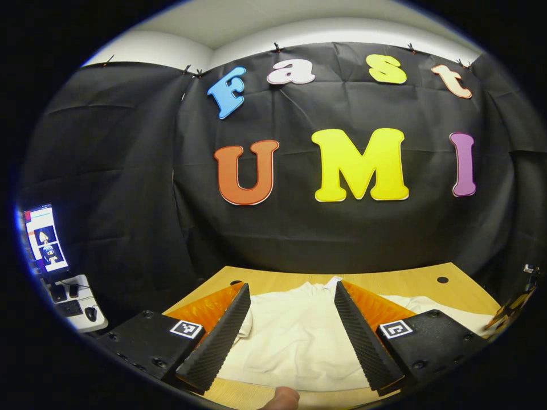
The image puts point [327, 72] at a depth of 58.0 cm.
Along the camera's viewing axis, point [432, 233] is 49.2 cm out.
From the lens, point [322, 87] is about 59.8 cm away.
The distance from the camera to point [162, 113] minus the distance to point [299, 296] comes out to 22.3 cm.
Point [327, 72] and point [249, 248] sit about 97.1 cm from each other.
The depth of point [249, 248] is 78.2 cm.
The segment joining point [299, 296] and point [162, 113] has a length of 120.6 cm.
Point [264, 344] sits 31.8 cm from the camera.
